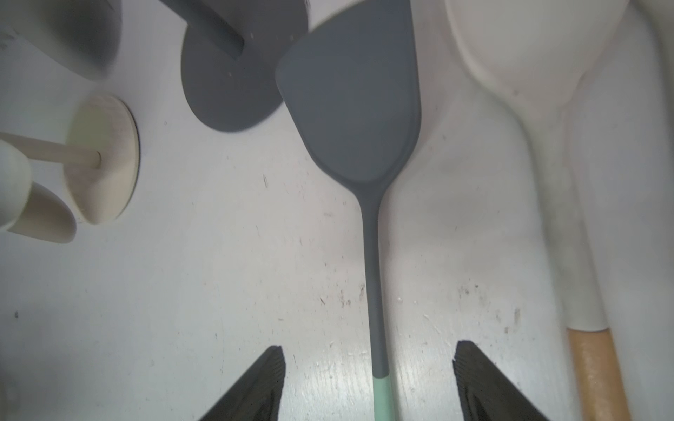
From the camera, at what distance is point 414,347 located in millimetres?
154

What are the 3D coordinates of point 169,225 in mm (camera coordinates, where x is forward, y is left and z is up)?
(233, 174, -9)

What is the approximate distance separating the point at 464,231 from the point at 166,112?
0.947 feet

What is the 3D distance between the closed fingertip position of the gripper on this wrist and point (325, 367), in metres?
0.10

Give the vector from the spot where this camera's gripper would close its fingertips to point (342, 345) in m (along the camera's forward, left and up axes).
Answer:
(0.076, 0.002, -0.037)

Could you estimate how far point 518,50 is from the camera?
13.2 cm

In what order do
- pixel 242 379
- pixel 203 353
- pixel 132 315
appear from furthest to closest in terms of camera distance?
1. pixel 132 315
2. pixel 203 353
3. pixel 242 379

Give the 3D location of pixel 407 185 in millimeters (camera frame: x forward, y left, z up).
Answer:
(157, -42, 19)

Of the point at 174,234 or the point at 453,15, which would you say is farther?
the point at 174,234

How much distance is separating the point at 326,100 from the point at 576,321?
0.18 meters

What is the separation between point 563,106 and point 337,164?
128 mm

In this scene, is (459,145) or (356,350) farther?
(356,350)

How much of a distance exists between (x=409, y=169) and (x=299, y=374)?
164mm

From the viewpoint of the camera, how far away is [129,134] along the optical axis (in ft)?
0.81

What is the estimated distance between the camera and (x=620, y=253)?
11.9 centimetres

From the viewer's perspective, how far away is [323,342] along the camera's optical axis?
0.18m

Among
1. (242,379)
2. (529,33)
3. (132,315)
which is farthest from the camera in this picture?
(132,315)

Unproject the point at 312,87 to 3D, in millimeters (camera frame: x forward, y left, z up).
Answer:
(147, 20, 75)

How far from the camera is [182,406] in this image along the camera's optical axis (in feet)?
0.73

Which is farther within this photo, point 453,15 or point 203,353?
point 203,353

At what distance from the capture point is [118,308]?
0.834 ft

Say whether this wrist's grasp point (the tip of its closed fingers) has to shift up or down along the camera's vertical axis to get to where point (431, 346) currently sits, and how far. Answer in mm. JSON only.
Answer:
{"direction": "down", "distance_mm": 26}

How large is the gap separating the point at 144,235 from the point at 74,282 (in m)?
0.13

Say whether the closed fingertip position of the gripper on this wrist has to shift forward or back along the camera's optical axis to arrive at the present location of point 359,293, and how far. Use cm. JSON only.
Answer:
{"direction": "forward", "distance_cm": 7.2}

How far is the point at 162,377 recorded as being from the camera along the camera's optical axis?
0.23 meters

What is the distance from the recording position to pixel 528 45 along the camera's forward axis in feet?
0.43

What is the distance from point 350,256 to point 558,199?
0.12 m
